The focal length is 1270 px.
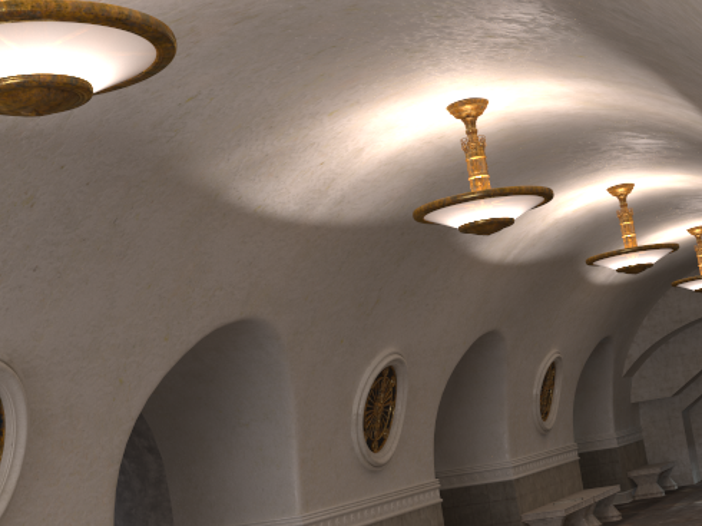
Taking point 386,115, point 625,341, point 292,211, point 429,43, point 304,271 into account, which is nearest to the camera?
point 429,43

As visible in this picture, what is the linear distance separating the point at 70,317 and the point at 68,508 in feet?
4.28

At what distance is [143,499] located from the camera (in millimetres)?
12067

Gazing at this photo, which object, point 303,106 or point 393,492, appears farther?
point 393,492

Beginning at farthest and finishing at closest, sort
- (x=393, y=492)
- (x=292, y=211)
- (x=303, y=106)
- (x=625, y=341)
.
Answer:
(x=625, y=341)
(x=393, y=492)
(x=292, y=211)
(x=303, y=106)

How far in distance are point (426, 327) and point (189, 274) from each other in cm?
488

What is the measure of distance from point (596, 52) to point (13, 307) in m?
3.69

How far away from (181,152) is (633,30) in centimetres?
312

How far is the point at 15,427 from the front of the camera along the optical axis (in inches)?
311

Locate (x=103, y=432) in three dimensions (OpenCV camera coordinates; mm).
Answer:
(-1652, 1136, 8838)

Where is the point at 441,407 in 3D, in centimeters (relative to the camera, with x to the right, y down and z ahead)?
(123, 194, 1713)

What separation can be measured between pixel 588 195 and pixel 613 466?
9953mm

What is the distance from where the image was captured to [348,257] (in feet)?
36.0

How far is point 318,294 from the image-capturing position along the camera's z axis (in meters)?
10.9

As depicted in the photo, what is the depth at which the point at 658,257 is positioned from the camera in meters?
13.1

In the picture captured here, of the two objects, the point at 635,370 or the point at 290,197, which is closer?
the point at 290,197

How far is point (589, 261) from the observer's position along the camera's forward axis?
43.2ft

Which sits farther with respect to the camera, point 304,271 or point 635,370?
point 635,370

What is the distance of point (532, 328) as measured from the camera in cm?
1691

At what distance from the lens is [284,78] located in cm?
759

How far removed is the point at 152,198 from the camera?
26.5ft

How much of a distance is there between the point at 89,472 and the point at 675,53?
494 centimetres

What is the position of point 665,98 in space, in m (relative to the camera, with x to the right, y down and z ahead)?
(2.03, -1.07, 8.05)
